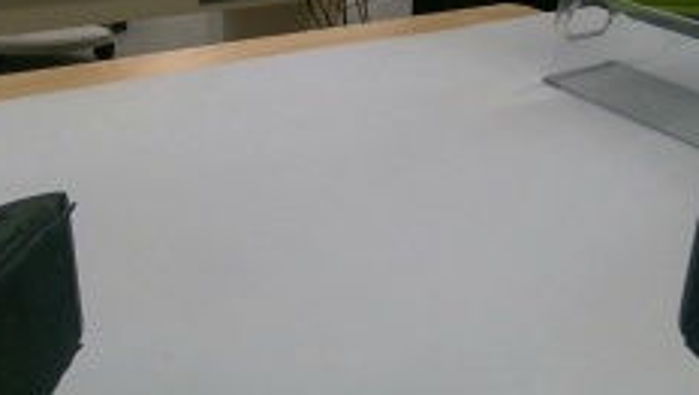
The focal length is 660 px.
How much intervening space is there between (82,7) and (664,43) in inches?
50.69

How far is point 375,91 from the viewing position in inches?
17.62

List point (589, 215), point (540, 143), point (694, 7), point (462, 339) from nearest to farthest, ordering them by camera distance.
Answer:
point (462, 339)
point (589, 215)
point (540, 143)
point (694, 7)

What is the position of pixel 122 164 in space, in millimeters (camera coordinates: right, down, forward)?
(-119, -17, 333)

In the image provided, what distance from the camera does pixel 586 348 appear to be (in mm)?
248

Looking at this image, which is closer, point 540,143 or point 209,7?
point 540,143

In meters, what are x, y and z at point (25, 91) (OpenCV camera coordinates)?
(-0.228, -0.074, 0.443)

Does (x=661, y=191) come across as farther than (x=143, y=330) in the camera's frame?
Yes

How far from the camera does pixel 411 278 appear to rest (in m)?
0.274

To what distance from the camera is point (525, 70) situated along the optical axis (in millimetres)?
510

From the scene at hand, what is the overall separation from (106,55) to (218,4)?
63.0 cm

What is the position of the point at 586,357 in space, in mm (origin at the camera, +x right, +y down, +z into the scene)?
(85, 58, 244)

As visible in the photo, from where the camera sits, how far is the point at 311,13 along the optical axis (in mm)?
1717

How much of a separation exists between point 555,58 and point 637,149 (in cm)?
10.3

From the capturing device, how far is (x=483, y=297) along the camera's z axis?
0.269 meters

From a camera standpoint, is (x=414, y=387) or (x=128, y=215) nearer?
(x=414, y=387)

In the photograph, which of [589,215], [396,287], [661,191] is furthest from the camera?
[661,191]

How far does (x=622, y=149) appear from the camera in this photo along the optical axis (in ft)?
1.322

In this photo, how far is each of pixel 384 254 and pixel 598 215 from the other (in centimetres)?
11.8

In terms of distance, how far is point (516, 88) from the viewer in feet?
1.556

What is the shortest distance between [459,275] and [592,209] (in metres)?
0.100

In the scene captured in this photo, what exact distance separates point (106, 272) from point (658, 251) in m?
0.244

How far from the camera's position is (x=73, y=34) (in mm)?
1937
